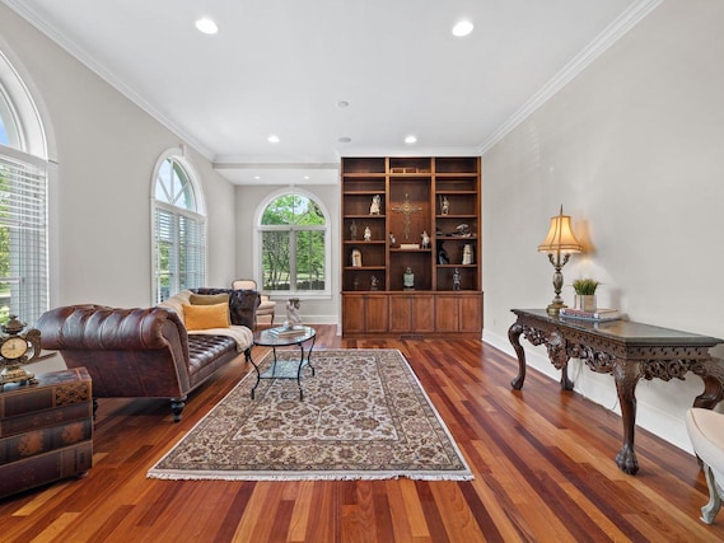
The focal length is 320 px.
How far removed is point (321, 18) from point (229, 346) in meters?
2.82

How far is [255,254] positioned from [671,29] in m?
6.11

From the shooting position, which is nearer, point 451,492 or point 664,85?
point 451,492

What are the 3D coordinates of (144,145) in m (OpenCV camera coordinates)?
(-2.39, -1.38, 3.45)

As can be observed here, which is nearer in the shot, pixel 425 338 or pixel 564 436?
pixel 564 436

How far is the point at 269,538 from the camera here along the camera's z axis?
133 cm

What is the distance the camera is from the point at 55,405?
1.59 meters

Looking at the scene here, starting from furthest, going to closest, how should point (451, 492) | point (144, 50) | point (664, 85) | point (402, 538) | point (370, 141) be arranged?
point (370, 141) > point (144, 50) > point (664, 85) > point (451, 492) > point (402, 538)

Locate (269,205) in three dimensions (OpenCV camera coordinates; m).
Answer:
(-1.90, -1.35, 6.49)

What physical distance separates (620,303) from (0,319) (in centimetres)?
442

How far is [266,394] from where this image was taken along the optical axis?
276cm

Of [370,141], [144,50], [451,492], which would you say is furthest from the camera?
[370,141]

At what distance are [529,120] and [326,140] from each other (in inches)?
101

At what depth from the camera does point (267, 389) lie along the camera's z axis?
287cm

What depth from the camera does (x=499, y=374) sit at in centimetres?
339

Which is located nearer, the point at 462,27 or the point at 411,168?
the point at 462,27

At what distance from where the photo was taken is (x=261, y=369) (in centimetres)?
328

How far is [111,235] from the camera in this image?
295 centimetres

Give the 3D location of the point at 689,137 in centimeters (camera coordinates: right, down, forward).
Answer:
(197, -81, 202)

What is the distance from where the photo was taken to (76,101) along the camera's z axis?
2587 millimetres

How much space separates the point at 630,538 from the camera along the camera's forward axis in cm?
138

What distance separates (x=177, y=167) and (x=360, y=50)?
3.12 m

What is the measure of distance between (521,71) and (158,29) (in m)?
3.10
